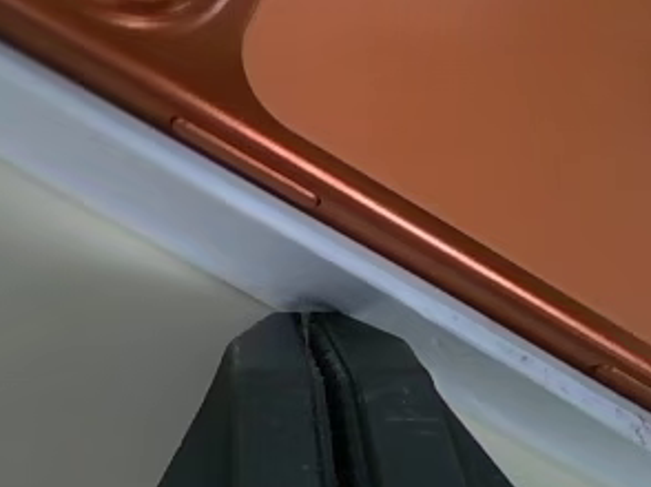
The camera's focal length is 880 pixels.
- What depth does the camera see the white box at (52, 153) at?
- 8.9 cm
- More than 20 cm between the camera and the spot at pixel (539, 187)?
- No
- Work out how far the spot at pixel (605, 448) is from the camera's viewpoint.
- 10.5 cm
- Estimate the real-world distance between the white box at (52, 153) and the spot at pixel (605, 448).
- 7.1 cm
